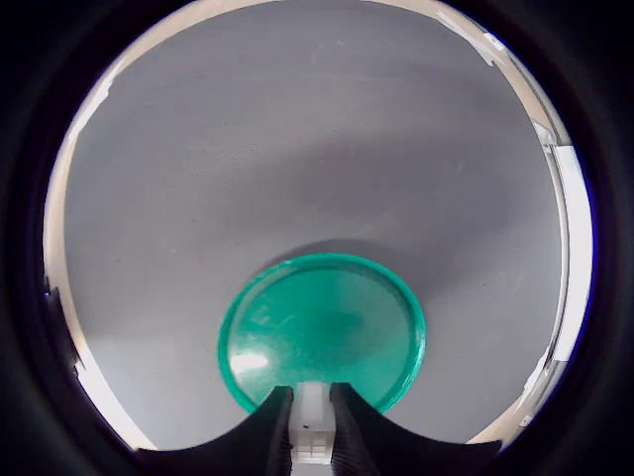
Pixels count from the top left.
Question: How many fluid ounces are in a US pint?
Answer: There are 16 US fluid ounces in a US pint.

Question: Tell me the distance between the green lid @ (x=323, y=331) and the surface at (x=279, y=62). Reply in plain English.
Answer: Straight-line distance, the green lid @ (x=323, y=331) to the surface at (x=279, y=62): 0.128 meters.

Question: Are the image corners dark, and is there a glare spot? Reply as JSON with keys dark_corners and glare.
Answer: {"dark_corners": true, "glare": true}

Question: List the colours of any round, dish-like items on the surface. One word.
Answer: Green

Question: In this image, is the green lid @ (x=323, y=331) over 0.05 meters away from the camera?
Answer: yes

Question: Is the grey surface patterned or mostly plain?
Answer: It is mostly plain, with a few faint marks and soft shadows.

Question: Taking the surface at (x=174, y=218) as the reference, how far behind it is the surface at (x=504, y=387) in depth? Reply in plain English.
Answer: Taking the surface at (x=174, y=218) as the reference, the surface at (x=504, y=387) is farther away by 0.026 meters.

